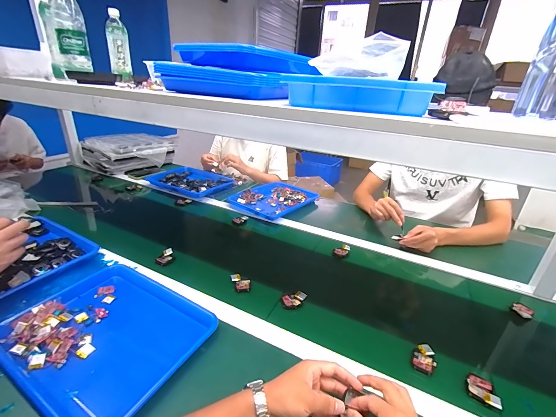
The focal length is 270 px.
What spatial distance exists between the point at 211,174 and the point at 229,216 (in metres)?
0.379

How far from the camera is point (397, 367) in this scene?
49.7 cm

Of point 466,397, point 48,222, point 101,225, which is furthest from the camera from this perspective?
point 101,225

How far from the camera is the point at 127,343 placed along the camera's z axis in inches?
19.60

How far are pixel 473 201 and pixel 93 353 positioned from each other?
115.8 centimetres

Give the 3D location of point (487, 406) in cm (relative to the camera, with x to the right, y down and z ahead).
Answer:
(32.6, 30.7, 42.8)

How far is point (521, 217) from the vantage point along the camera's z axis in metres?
2.138

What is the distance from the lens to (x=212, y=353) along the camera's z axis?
49.2 cm

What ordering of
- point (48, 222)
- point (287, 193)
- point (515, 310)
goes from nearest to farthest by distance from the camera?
point (515, 310) < point (48, 222) < point (287, 193)

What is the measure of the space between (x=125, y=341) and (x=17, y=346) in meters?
0.164

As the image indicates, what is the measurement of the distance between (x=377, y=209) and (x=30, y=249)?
0.940 meters

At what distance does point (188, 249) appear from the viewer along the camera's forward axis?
213.7 cm

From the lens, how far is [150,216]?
161.2 cm

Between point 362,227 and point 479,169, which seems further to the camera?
point 362,227

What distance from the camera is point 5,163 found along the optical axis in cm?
134.1

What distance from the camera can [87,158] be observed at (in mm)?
1271

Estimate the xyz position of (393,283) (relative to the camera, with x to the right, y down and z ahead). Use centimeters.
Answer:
(48.9, 31.7, 115.9)

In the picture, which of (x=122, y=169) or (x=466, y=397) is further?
(x=122, y=169)

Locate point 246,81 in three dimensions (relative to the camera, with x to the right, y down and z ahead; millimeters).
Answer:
(-53, -219, 467)

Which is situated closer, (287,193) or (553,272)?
(553,272)

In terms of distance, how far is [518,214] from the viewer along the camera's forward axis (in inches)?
84.58

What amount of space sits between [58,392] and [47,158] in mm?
1688

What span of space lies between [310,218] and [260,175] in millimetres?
370
